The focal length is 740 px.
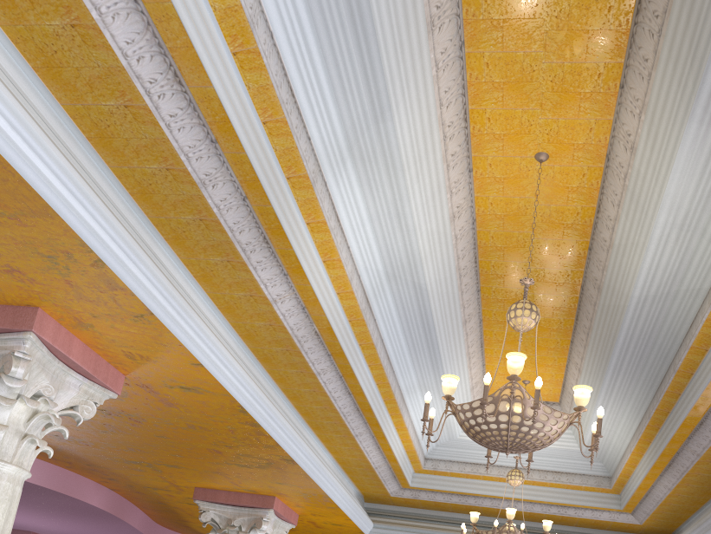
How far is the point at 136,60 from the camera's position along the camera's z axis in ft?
11.5

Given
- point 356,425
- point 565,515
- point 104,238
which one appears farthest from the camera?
point 565,515

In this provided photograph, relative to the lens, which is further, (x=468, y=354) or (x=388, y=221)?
(x=468, y=354)

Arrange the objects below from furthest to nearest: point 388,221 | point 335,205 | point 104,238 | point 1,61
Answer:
point 388,221 > point 335,205 > point 104,238 > point 1,61

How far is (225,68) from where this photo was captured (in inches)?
148

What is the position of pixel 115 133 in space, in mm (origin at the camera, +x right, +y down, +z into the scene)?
(-1158, -613, 3928)

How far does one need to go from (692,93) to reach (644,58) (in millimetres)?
415

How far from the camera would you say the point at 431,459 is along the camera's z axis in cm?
970

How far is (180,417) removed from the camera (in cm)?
614

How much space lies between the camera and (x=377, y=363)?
6.69 m

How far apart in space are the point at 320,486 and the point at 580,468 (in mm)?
3635

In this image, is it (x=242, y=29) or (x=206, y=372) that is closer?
(x=242, y=29)

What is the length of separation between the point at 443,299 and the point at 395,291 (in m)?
0.53

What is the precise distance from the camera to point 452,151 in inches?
205

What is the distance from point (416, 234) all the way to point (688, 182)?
179cm

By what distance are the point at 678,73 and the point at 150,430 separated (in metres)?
4.99

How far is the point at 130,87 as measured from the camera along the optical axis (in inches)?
143

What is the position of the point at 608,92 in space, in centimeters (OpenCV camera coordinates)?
(149, -98, 474)

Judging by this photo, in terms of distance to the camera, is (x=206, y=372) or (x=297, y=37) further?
(x=206, y=372)

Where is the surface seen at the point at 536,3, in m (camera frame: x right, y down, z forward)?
(0.95, -1.31, 4.34)

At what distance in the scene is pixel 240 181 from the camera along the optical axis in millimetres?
4274

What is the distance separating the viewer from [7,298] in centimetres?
450

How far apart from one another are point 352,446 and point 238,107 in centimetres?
499
